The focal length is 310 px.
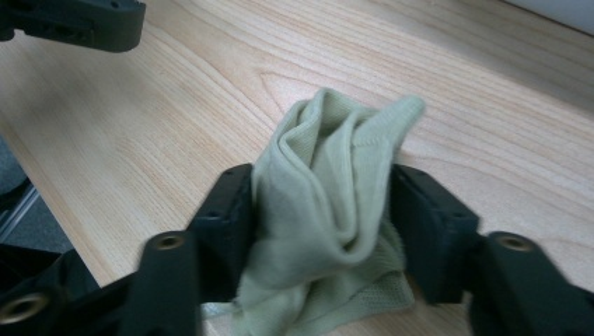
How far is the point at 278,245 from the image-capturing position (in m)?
0.085

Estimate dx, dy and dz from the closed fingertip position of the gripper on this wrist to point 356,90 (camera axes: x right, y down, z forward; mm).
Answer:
(17, -39, 16)

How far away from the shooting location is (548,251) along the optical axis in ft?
0.312

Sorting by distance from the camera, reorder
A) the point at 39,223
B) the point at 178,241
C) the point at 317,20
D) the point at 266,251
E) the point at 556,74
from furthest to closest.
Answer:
the point at 39,223
the point at 317,20
the point at 556,74
the point at 266,251
the point at 178,241

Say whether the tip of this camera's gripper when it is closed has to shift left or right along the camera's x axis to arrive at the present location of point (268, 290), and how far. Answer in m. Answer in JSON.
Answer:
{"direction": "left", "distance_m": 0.017}

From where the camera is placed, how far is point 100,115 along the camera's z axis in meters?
0.173

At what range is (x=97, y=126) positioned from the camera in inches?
6.75

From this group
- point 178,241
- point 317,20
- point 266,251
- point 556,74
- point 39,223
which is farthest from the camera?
point 39,223

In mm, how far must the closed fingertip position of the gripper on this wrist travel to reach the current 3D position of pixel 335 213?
30

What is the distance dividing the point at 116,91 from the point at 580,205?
21.5 cm

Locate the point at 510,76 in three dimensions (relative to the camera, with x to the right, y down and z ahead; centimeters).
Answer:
(7.9, -3.4, 11.2)

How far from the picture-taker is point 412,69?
0.124 metres

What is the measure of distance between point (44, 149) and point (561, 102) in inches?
10.00

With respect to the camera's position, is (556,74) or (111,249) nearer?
(556,74)

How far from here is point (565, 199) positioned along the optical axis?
0.097 metres

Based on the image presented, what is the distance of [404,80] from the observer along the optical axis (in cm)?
12.4

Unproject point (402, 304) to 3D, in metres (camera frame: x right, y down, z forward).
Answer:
(0.030, 0.039, 0.086)

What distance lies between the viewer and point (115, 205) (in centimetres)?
15.3

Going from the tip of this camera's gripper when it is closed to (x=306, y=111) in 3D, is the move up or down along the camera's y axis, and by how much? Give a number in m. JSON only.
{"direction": "up", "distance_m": 0.025}

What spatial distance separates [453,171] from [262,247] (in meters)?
0.073

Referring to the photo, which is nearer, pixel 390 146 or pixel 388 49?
pixel 390 146

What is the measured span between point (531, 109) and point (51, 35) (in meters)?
0.180

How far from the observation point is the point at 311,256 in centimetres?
8.0

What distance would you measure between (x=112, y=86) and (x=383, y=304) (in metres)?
0.181

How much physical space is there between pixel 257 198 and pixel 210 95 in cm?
7.9

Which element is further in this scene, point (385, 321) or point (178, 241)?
point (385, 321)

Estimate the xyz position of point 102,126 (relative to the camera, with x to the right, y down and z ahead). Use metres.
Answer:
(-0.109, -0.023, 0.170)
